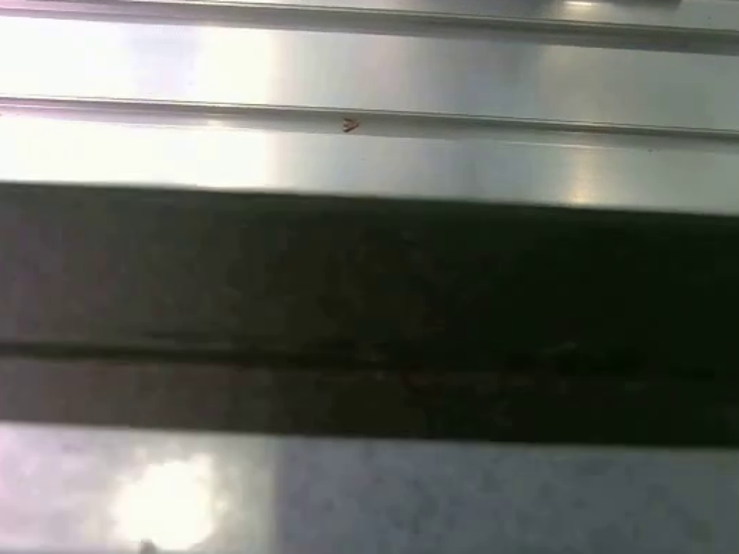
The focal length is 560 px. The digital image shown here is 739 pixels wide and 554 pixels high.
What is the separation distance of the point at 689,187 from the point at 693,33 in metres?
0.06

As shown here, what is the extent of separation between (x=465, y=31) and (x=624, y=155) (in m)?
0.08

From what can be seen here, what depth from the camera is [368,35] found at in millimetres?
215

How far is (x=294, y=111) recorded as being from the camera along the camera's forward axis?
0.693 feet

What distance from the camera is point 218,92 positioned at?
0.692 ft

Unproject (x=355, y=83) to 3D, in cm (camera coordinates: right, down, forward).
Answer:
(-0.5, -7.2, 21.3)

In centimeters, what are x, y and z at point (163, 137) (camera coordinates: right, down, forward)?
(-7.7, -5.2, 21.0)

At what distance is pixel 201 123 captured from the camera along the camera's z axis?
8.32 inches

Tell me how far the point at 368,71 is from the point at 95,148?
0.347 ft

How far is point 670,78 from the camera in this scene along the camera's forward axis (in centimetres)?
21.3

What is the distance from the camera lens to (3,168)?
20.8 cm

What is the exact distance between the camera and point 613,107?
0.695 feet

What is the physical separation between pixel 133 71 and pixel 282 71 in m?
0.06

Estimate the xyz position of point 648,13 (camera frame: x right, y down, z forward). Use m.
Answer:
(0.107, -0.101, 0.216)

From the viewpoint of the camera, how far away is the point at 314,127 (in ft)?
0.70

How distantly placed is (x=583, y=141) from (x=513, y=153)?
2.7cm

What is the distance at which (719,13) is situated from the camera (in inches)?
8.52

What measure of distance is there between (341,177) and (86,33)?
0.11m
